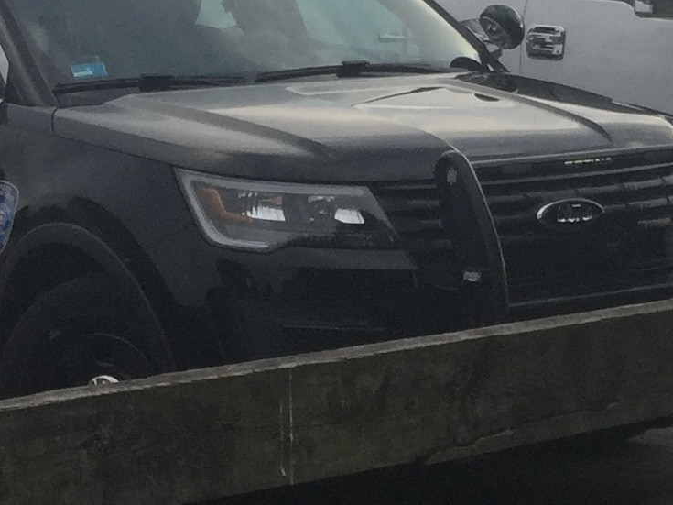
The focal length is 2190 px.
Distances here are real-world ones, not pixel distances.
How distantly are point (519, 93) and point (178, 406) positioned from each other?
3006 mm

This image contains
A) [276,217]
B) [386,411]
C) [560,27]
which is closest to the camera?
[386,411]

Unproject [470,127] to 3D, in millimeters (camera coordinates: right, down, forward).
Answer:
(356, -332, 5853)

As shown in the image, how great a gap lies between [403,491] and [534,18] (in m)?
3.41

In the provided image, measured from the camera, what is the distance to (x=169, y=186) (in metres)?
5.60

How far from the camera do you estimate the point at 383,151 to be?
558cm

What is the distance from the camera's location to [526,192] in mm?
5703

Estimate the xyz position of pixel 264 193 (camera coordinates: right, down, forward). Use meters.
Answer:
(-0.18, -0.15, 5.52)

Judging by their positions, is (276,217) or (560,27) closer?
(276,217)

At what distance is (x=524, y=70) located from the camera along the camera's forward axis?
9.33 meters

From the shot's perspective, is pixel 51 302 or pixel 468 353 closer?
pixel 468 353

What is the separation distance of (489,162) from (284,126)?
549 mm

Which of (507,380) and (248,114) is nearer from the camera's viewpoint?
(507,380)

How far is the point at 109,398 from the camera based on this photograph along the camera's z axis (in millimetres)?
3605

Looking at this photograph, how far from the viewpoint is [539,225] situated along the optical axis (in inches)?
224

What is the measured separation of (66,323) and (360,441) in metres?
1.95

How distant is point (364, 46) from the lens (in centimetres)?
690

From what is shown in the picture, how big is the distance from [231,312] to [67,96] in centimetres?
110

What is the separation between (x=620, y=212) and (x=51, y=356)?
158cm

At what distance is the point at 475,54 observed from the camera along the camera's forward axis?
7.13 metres

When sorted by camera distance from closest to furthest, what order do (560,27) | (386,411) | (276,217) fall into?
(386,411) → (276,217) → (560,27)

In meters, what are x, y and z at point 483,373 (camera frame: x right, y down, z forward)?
(0.28, 0.23, 4.28)

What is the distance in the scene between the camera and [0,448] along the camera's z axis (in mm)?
3419
